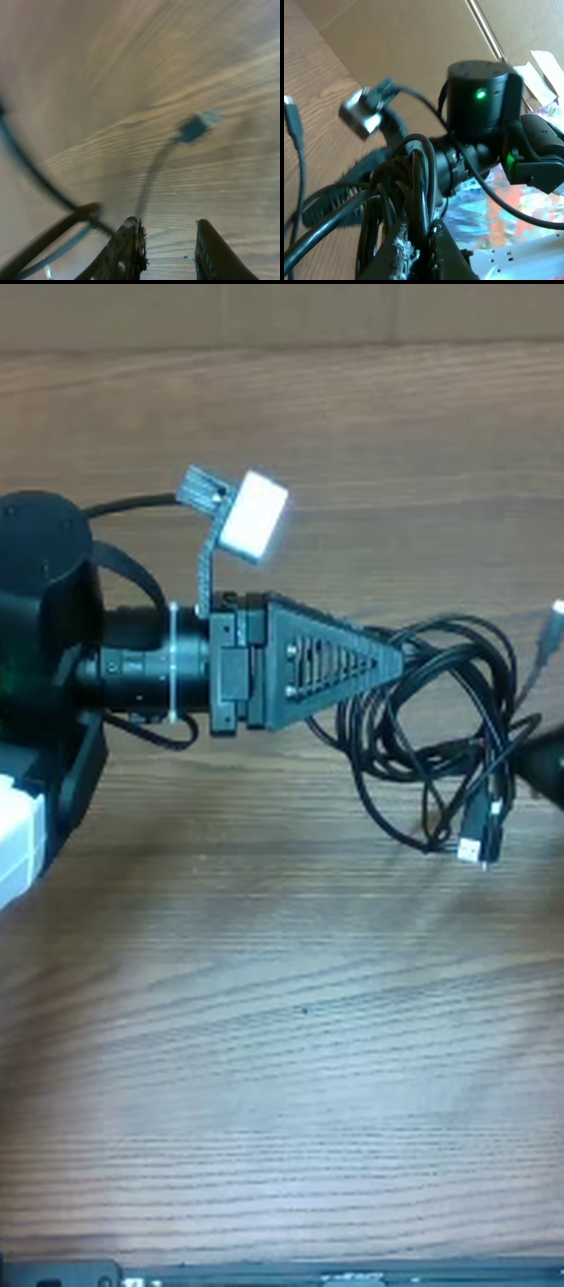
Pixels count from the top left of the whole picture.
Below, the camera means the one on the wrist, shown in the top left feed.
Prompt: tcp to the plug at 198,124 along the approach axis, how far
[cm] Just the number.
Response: 18.5

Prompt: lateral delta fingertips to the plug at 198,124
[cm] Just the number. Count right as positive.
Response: 2.6

